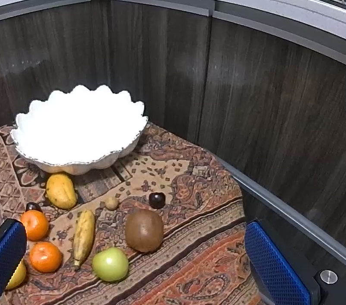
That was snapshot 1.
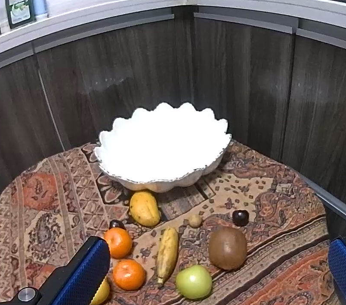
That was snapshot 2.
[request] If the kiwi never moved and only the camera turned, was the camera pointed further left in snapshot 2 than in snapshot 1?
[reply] yes
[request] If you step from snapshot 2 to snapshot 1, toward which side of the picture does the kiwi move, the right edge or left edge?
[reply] left edge
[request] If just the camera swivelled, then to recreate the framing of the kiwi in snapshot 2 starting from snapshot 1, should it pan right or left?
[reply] left
